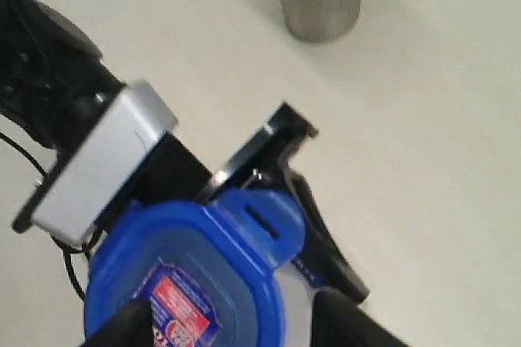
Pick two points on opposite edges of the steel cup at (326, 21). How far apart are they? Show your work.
True size: about 6.0 cm
Edge pixels: (285, 21), (355, 21)
Apparent size = 355 - 285 = 70 px
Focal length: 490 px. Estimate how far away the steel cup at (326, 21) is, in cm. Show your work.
Depth = focal length * true size / apparent size = 490 * 6.0 / 70 = 42.0 cm
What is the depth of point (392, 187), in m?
0.375
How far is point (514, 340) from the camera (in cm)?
32.2
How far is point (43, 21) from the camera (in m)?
0.254
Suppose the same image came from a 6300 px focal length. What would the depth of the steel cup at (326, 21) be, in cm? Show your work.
Depth = focal length * true size / apparent size = 6300 * 6.0 / 70 = 540.0 cm
